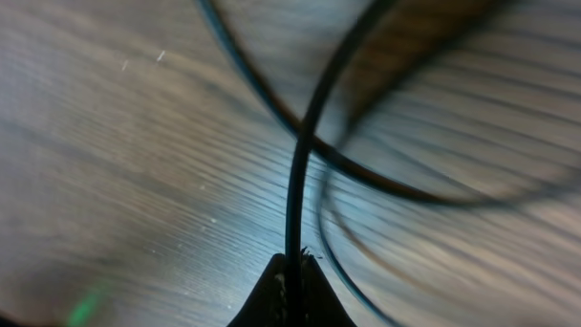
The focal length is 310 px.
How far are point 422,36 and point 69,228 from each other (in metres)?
0.247

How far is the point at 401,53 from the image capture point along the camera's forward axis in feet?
0.343

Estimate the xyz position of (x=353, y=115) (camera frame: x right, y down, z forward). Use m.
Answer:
(0.024, -0.019, 0.121)

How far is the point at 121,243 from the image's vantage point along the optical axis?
0.692 ft

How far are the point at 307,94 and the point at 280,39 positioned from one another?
0.022 m

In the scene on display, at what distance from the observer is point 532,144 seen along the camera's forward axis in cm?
10.8

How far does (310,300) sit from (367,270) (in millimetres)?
108

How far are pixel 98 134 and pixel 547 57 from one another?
193mm

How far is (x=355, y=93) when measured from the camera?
0.116m

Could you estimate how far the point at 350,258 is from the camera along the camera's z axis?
16.2 cm

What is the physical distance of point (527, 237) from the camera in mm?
128

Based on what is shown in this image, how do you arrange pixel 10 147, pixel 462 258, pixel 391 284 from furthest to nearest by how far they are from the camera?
pixel 10 147 → pixel 391 284 → pixel 462 258

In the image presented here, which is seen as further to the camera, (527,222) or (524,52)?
(527,222)

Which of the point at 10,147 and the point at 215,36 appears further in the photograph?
the point at 10,147

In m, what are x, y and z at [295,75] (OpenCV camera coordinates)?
(0.002, -0.034, 0.118)

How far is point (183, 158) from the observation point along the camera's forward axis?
15.6 cm

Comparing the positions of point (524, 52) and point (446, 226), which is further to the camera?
point (446, 226)

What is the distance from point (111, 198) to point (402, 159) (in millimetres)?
167

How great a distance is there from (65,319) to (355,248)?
319mm

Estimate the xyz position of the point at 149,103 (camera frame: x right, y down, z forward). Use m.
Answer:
(-0.065, -0.027, 0.143)

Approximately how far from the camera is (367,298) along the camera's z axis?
17.5cm

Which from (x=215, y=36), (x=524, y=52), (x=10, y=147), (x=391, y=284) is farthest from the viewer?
(x=10, y=147)

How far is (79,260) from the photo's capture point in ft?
0.785
